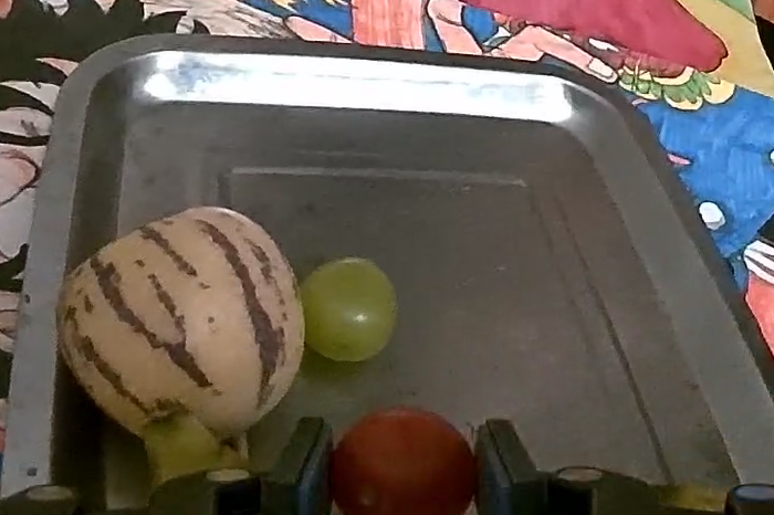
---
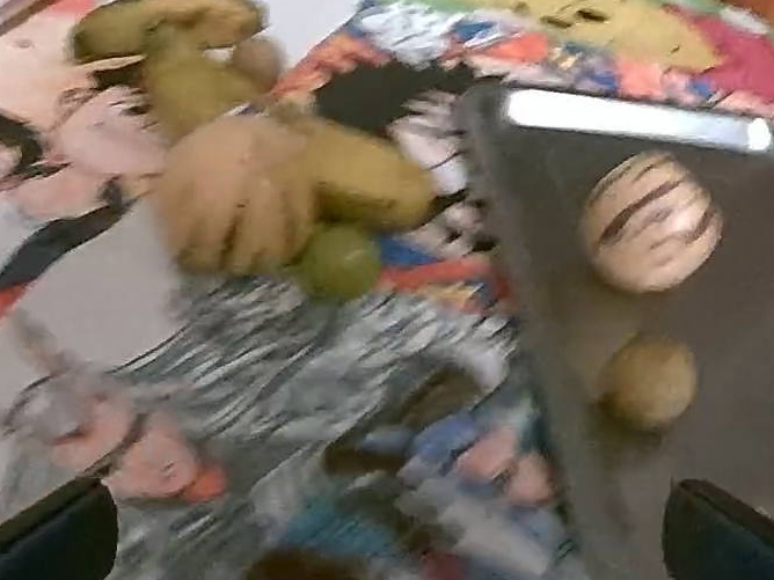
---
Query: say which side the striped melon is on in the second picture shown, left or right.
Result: right
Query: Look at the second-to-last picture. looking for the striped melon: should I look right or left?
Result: left
